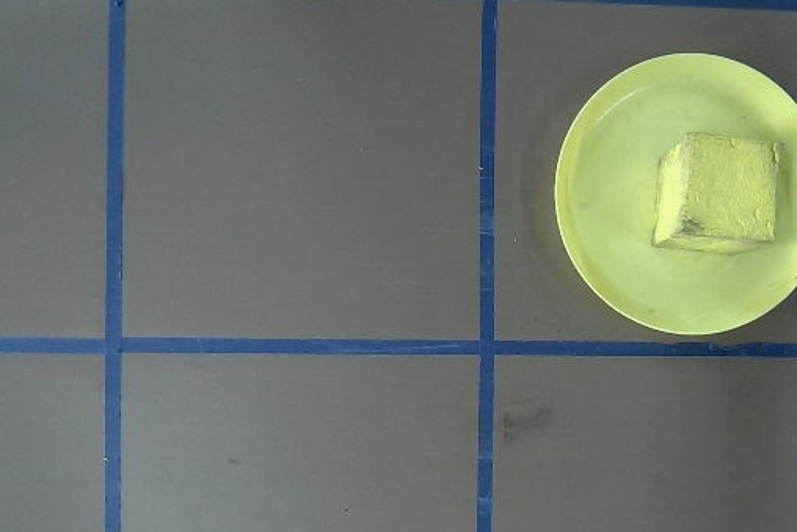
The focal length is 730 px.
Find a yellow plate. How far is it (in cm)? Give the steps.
Position in the image: (687, 292)
Endpoints: (692, 54), (692, 333)
Span in pixels = 333 − 54 = 279 px
Real span ≈ 18.3 cm
Depth = focal length × real span / span in pixels = 730 × 18.3 / 279 = 47.9 cm
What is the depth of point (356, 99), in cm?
47.8
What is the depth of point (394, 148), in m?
0.481
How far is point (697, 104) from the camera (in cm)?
49.1
